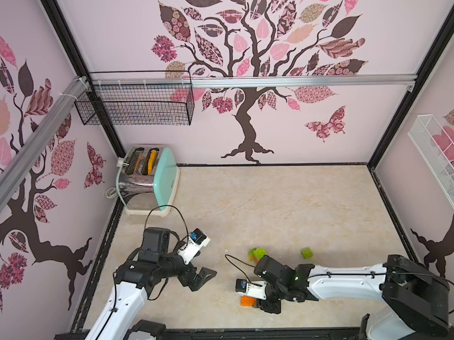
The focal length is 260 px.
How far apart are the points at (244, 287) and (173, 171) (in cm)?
64.4
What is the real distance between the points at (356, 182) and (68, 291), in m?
1.208
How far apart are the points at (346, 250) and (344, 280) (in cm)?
46.9
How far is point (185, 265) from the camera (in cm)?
68.9
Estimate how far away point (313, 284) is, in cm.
58.4
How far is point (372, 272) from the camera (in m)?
0.498
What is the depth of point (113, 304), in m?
0.491
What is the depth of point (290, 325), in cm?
79.6
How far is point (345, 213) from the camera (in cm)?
106.5
